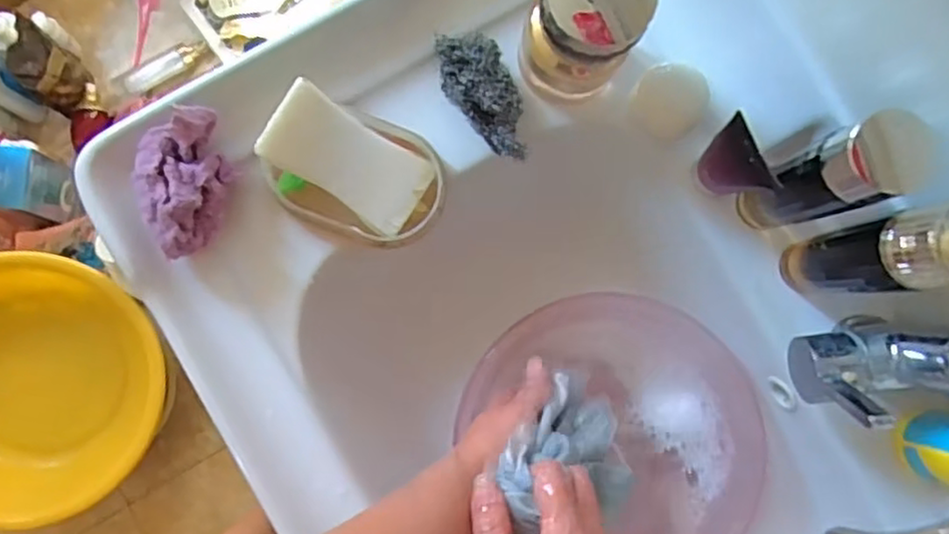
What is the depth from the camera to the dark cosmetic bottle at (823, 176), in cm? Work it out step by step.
Edges: (736, 201), (935, 143)
Real size across the view ≈ 12.8 cm
Size in pixels = √((935 - 736)² + (201 - 143)²) = 207 px
Focal length ≈ 680 px
Distance = focal length · real size / size in pixels = 680 · 12.8 / 207 = 42.0 cm
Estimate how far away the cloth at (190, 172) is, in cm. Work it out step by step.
Edges: (183, 105), (183, 257)
Real size across the view ≈ 10.0 cm
Size in pixels = 257 - 105 = 152 px
Distance = focal length · real size / size in pixels = 680 · 10.0 / 152 = 44.7 cm
